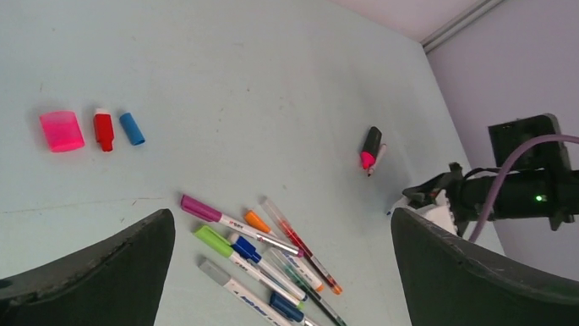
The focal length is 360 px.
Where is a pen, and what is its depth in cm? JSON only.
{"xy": [218, 274], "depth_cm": 34.0}
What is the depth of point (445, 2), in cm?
79.9
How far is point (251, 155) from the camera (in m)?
0.431
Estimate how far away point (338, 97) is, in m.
0.589
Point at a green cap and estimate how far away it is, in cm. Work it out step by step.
Pixel: (205, 234)
Opposite edges: (198, 228), (232, 253)
Size in the image = √((232 - 198)² + (253 - 228)²) = 42 px
Real size ≈ 4.0 cm
Distance = focal length · real size / size in the image = 360 · 4.0 / 42 = 34.3 cm
